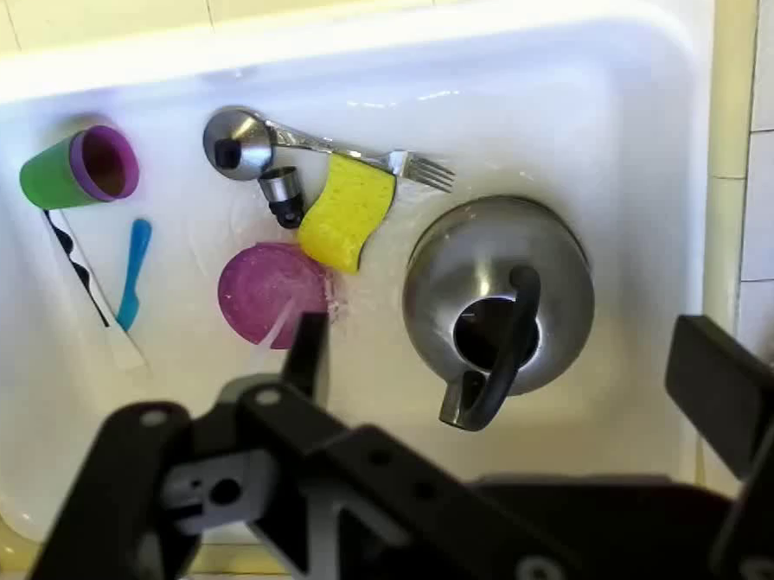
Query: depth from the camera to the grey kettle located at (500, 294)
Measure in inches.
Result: Its depth is about 21.7in.
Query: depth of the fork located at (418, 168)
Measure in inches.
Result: Its depth is about 25.0in.
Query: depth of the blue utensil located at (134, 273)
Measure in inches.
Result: Its depth is about 29.2in.
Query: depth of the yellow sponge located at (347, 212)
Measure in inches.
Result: Its depth is about 25.8in.
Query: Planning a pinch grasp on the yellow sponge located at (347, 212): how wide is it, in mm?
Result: Around 71mm across.
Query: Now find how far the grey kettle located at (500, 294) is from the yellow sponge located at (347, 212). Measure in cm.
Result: They're about 19.1cm apart.
